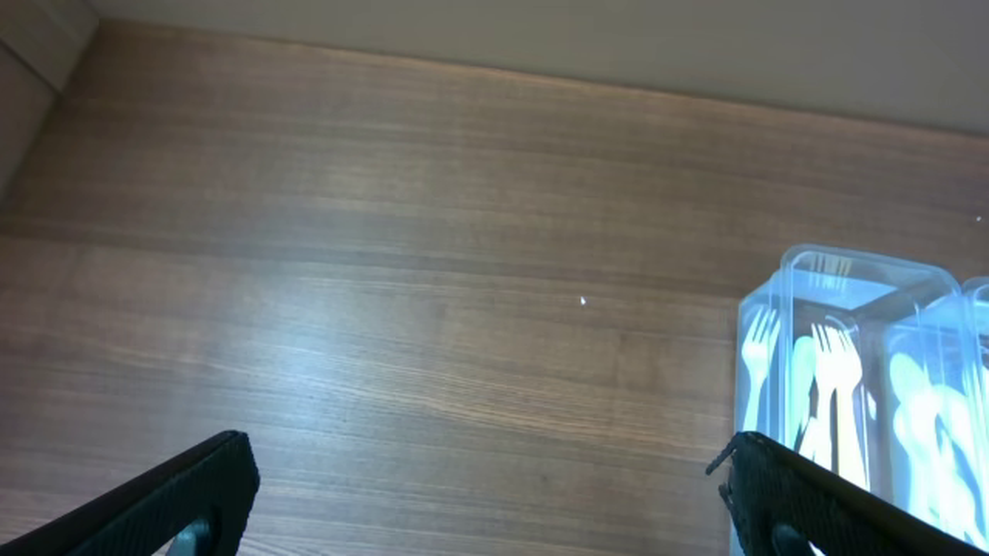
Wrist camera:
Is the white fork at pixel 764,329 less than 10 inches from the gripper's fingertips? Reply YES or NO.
NO
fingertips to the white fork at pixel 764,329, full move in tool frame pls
right by 9.8 inches, then down by 6.9 inches, then forward by 12.9 inches
